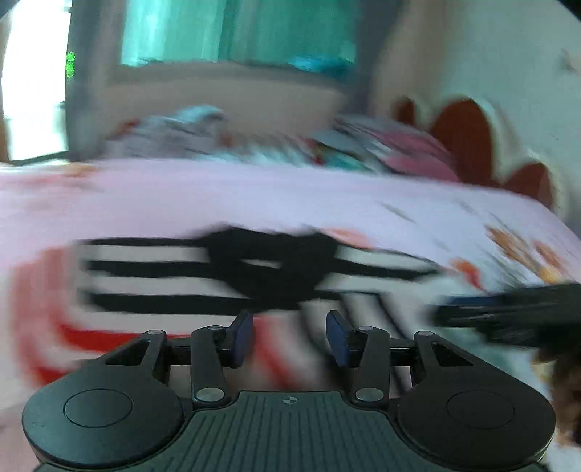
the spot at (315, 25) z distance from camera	150.5 cm
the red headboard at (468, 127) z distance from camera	113.2 cm
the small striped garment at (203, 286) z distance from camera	20.6 cm
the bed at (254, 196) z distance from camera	34.0 cm
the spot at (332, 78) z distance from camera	159.0 cm
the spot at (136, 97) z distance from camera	129.0 cm
